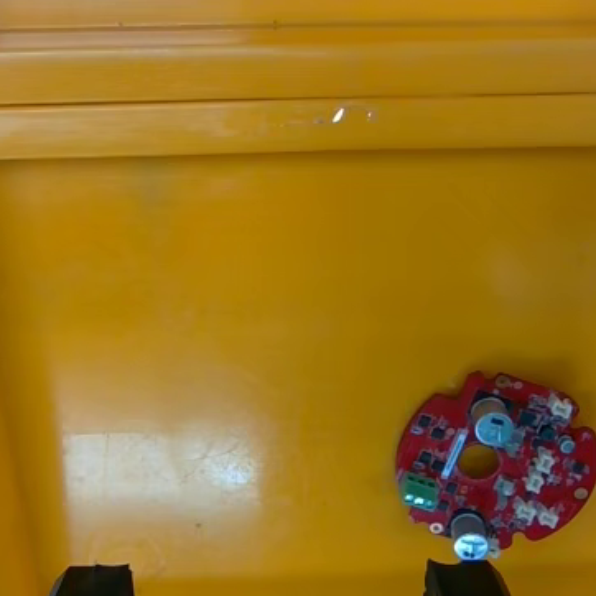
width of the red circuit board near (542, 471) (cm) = 9
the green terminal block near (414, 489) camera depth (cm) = 30
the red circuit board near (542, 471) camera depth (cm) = 29
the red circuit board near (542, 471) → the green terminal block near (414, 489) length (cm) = 6
